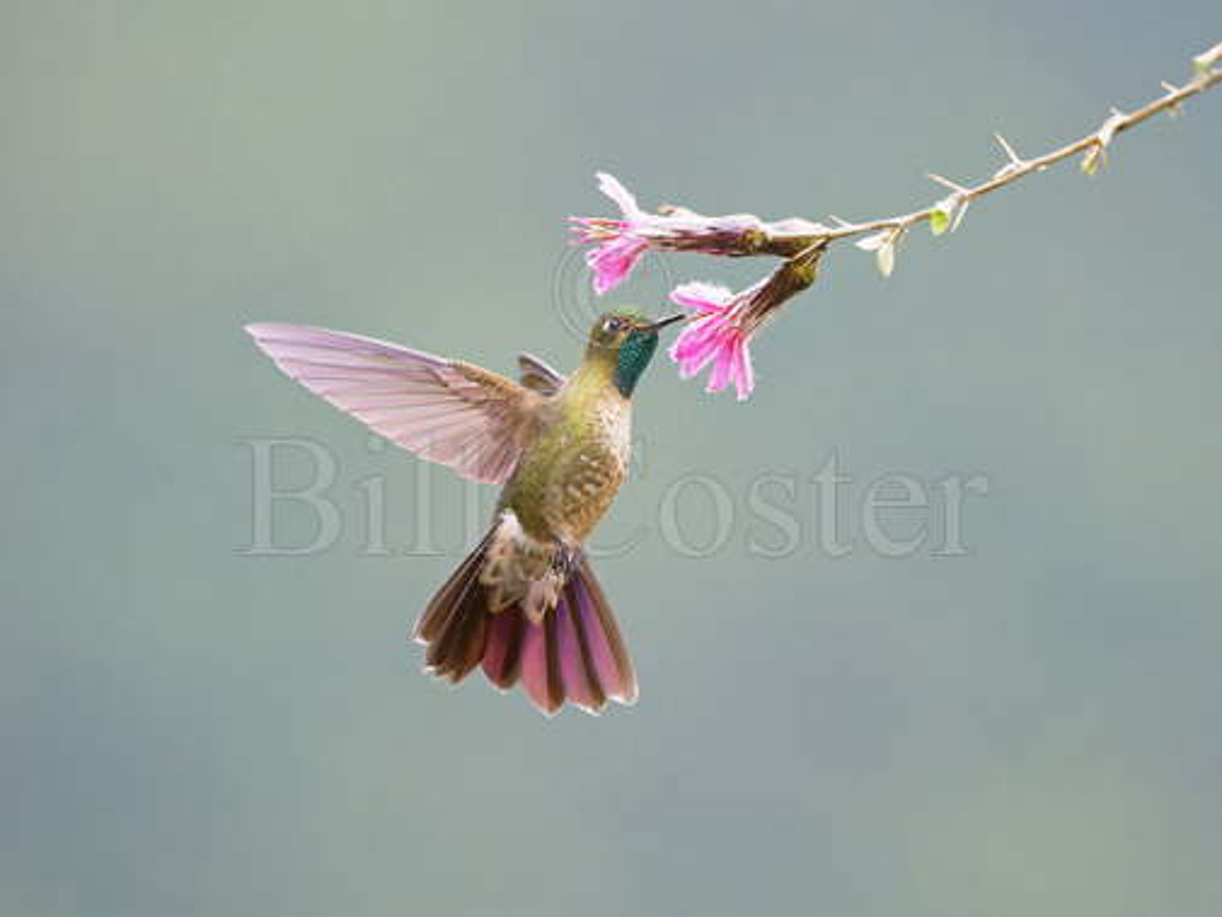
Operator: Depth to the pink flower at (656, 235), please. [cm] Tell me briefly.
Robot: About 37.3 centimetres.
